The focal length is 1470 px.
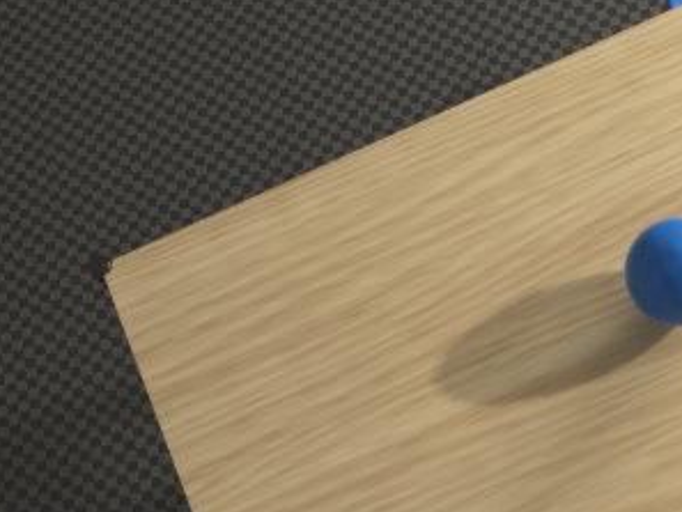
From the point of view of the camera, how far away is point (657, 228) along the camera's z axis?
56.4 cm

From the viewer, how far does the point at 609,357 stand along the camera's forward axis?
0.588 m

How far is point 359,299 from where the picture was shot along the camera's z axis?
625mm

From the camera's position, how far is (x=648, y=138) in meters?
0.622

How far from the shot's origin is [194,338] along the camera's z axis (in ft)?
2.088
